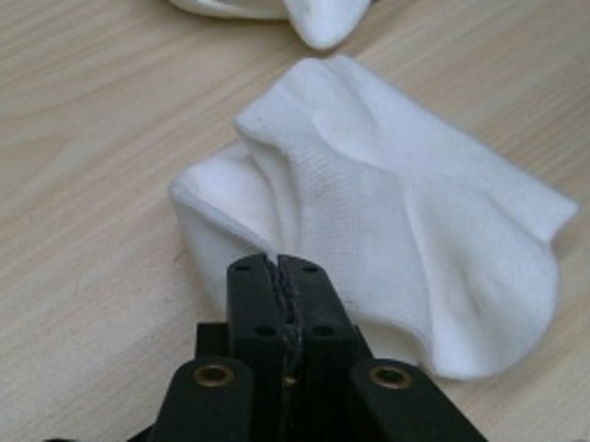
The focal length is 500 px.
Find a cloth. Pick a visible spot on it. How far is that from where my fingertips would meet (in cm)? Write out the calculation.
Where the fingertips would meet: at (272, 306), depth ≈ 11.4 cm
Cloth: at (350, 186), depth ≈ 11.7 cm
Forward = object depth - fingertip depth = 11.7 - 11.4 = 0.3 cm
Right of the fingertips ≈ 1.9 cm
Down from the fingertips ≈ -2.8 cm
Distance = √(forward² + right² + down²) = √(0.3² + 1.9² + (-2.8)²) = 3.4 cm
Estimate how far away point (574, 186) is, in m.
0.150
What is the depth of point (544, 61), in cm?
17.5
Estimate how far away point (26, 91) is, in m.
0.174
